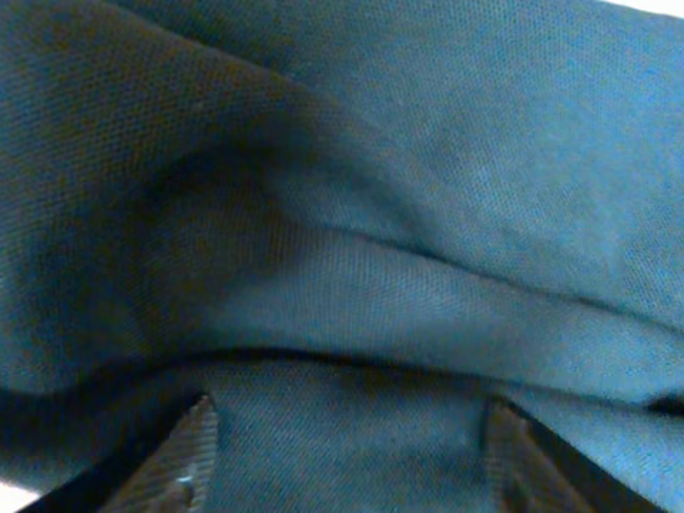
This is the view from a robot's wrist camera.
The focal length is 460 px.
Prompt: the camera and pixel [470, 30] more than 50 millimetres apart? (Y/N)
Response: Y

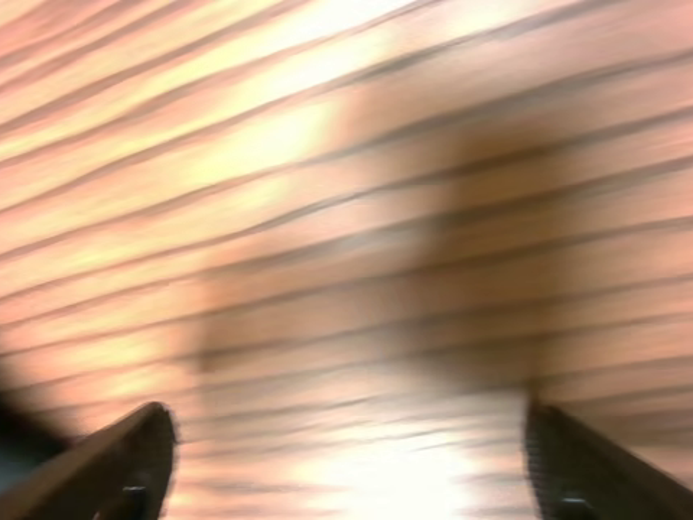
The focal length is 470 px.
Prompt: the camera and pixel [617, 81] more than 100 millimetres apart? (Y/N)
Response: N

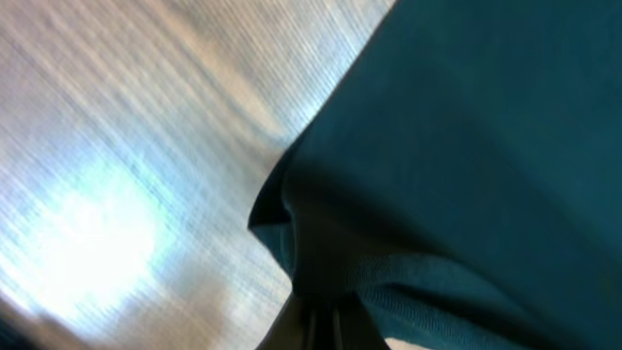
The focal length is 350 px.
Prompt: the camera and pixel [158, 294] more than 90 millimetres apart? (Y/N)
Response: Y

